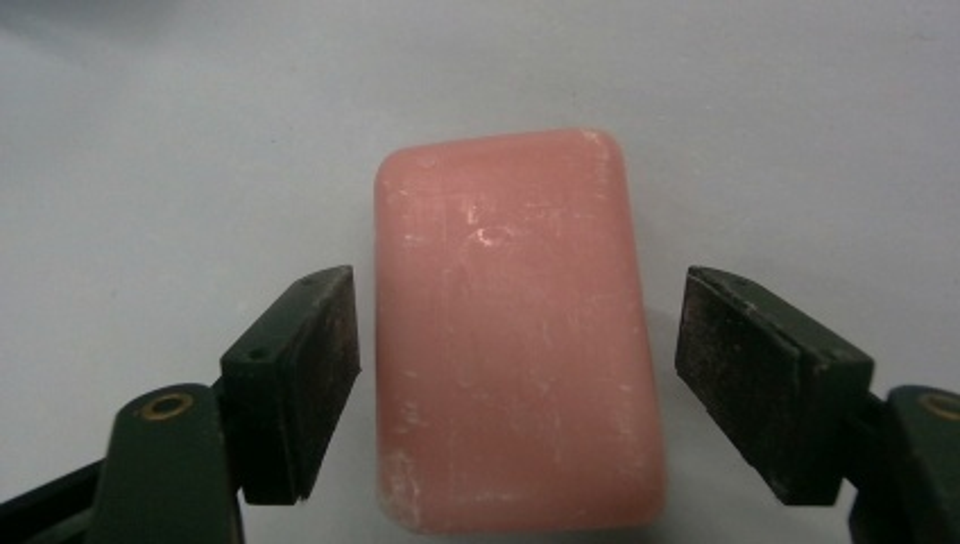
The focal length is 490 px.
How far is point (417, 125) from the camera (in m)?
0.132
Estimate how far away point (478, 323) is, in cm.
8.9
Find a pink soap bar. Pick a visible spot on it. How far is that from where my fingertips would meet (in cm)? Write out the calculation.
Where the fingertips would meet: pixel (518, 300), depth ~ 11.2 cm
Pink soap bar: pixel (521, 443), depth ~ 8.4 cm
Forward = object depth - fingertip depth = 8.4 - 11.2 = -2.8 cm
Right of the fingertips ~ -0.2 cm
Down from the fingertips ~ 2.3 cm
Total distance = sqrt(forward**2 + right**2 + down**2) = sqrt((-2.8)**2 + (-0.2)**2 + 2.3**2) = 3.6 cm
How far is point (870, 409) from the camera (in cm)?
6.4
